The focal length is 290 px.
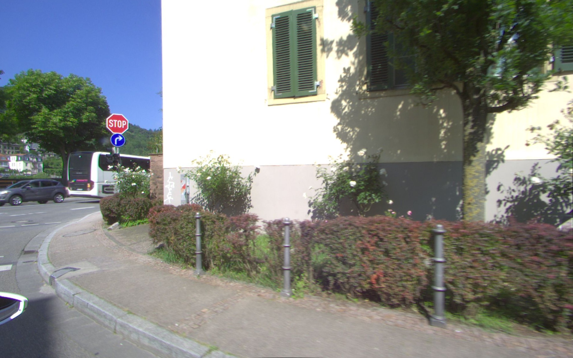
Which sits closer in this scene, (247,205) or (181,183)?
(247,205)

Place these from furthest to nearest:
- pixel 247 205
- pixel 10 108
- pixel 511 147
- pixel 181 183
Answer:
pixel 10 108 > pixel 181 183 > pixel 247 205 > pixel 511 147

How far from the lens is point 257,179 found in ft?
22.6

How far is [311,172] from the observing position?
648 cm

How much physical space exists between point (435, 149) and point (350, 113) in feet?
5.93

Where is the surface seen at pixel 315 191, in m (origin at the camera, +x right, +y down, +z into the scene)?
(0.62, 0.16, 6.42)

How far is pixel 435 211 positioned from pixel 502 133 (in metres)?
1.78

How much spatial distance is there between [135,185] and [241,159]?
214 inches

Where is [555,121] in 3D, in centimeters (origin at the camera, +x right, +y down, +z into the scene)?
(466, -105, 509)

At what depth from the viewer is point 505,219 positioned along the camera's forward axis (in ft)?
17.5

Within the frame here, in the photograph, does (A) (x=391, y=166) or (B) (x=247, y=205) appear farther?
(B) (x=247, y=205)

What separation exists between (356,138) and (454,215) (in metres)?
2.37

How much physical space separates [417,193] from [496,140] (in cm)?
163

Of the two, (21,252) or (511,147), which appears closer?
(511,147)

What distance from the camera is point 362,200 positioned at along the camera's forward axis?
5324mm

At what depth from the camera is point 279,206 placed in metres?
6.75

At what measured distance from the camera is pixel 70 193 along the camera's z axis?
20.1 m

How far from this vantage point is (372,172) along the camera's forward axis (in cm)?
556

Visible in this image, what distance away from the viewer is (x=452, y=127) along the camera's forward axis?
559 centimetres

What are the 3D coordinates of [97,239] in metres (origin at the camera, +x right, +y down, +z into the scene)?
(-4.92, 1.38, 7.62)

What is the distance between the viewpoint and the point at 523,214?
17.3 ft

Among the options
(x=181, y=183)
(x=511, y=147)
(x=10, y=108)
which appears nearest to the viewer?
(x=511, y=147)

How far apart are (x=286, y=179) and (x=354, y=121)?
1.91 m
